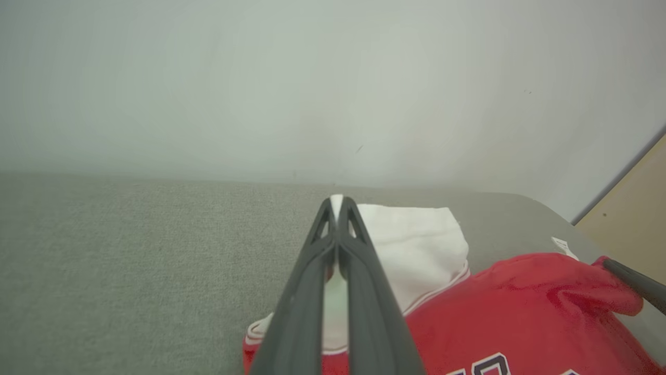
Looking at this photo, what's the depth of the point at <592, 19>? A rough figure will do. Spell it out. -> Nineteen inches.
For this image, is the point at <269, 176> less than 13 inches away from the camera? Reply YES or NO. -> NO.
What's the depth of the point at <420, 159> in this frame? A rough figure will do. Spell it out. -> Twenty-two inches.
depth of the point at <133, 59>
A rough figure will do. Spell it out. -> Twelve inches.
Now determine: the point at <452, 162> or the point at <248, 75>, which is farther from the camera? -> The point at <452, 162>.
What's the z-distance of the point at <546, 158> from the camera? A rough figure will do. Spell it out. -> Twenty-eight inches.
